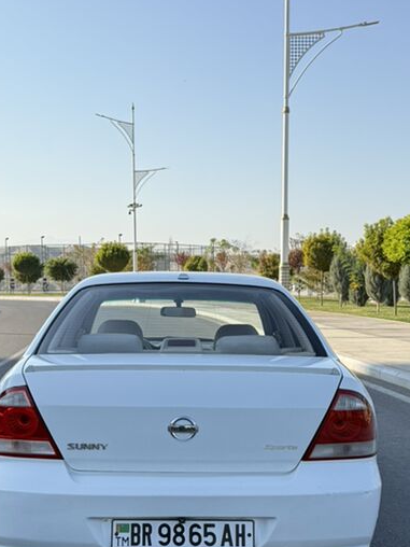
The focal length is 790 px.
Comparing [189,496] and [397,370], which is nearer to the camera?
[189,496]

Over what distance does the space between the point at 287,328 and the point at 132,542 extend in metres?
2.04

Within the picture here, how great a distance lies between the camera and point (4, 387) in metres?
3.11

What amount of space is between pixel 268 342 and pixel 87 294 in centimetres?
115

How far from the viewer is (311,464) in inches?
116

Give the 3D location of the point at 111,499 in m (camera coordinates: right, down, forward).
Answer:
(-0.34, 0.82, 2.80)

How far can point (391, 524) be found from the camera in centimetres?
441

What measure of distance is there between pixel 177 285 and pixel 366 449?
1.61 metres

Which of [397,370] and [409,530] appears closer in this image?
[409,530]

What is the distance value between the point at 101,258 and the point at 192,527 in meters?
61.5

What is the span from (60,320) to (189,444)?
1.41 m

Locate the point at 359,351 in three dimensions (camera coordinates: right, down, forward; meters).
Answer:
(2.70, 1.36, 13.74)

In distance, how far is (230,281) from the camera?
4.34 m

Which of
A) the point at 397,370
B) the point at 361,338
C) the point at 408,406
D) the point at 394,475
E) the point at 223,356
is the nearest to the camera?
the point at 223,356

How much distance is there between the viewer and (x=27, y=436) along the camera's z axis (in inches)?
116

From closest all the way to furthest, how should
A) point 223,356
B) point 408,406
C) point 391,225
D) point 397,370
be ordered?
point 223,356, point 408,406, point 397,370, point 391,225

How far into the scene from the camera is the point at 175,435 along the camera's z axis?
288 centimetres

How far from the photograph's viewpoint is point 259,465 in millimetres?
2914

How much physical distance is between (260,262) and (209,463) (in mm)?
50215

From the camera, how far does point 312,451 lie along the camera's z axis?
2960 mm

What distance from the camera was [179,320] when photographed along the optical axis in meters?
25.7

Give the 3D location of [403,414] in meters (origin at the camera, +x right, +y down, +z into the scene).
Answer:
(2.06, 1.46, 8.13)

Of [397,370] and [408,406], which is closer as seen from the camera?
[408,406]
